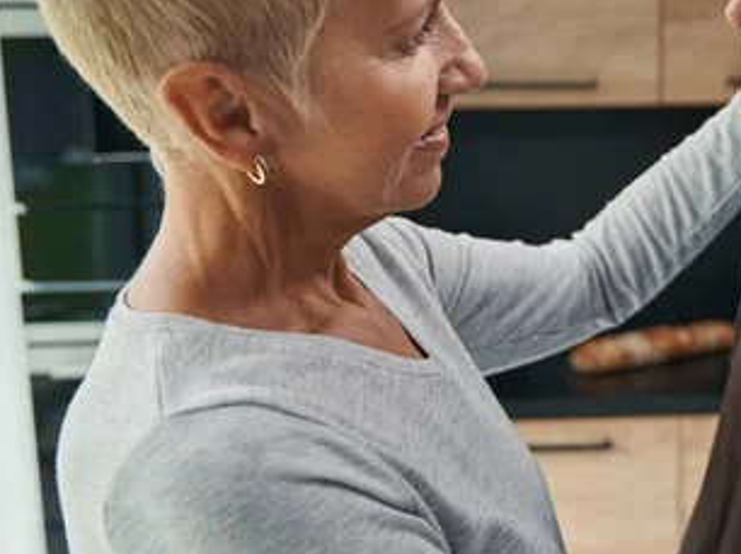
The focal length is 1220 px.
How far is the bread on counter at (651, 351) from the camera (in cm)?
254.9
